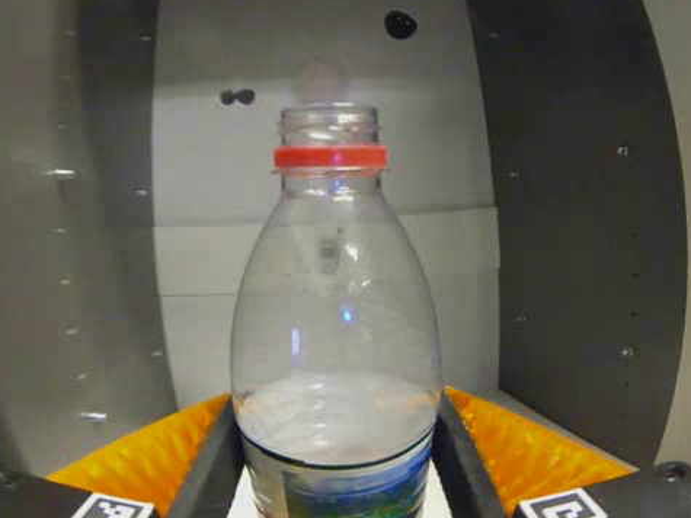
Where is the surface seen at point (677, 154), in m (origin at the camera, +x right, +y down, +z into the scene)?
(0.198, -0.059, 0.220)

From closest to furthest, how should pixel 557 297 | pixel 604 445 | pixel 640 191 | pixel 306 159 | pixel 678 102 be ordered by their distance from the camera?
1. pixel 306 159
2. pixel 678 102
3. pixel 640 191
4. pixel 604 445
5. pixel 557 297

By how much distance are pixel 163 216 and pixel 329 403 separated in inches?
14.70

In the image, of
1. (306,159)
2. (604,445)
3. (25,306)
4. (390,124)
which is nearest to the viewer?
(306,159)

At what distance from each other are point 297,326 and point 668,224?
251 millimetres

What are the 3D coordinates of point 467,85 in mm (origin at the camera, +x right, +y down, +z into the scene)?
(139, -215, 472)

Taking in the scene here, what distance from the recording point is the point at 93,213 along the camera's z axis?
10.69 inches

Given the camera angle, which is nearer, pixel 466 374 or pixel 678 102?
pixel 678 102

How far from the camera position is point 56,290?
0.215m

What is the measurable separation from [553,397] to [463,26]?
46.7 centimetres

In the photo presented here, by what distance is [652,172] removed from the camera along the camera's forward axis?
247 mm

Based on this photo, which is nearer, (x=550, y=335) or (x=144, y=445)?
(x=144, y=445)

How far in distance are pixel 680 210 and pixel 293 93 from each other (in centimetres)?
37.1

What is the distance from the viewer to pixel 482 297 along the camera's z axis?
49.3 cm

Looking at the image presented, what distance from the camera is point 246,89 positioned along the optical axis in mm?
431

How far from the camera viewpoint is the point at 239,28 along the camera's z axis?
0.423m

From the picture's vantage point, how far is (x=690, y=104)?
19.8cm

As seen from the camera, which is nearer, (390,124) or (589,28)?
(589,28)

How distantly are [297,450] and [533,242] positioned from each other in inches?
14.44

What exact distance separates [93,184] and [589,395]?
1.369 feet

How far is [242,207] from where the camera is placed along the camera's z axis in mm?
440

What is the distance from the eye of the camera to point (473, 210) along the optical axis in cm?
48.0

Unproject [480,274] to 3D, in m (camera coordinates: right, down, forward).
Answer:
(0.145, 0.022, 0.489)
